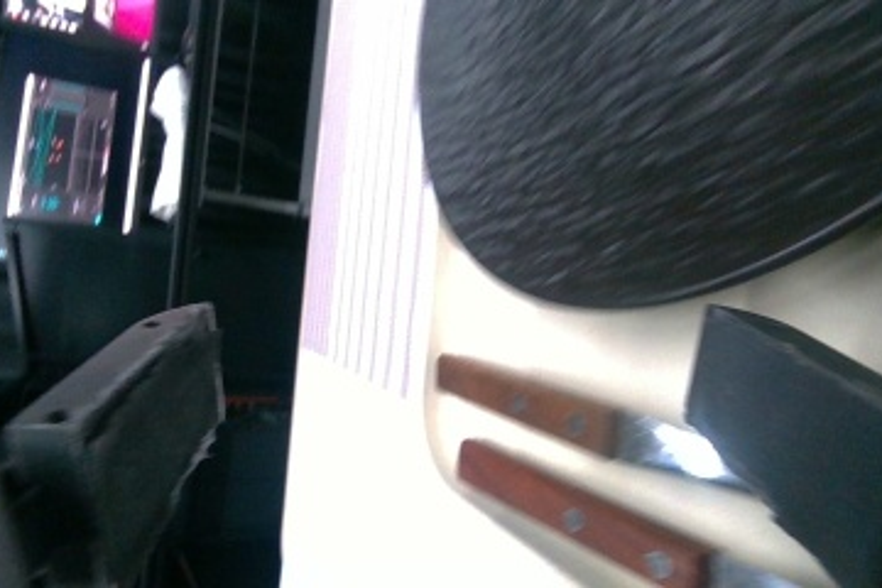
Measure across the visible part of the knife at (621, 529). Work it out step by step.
Actual size ≈ 1.3 cm
Opposite edges: (609, 557), (630, 510)
Size in pixels = √((630 − 609)² + (557 − 510)²) = 51 px
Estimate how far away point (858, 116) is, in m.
0.086
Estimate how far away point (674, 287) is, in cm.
10.8
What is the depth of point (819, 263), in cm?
10.6
